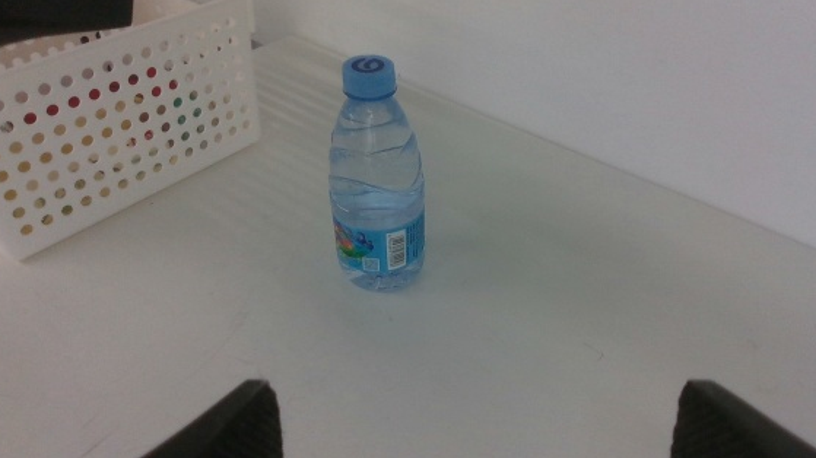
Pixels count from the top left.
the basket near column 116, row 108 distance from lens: 502 mm
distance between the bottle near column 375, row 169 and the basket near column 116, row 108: 232 mm
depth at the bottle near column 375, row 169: 411 mm
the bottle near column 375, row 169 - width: 60 mm
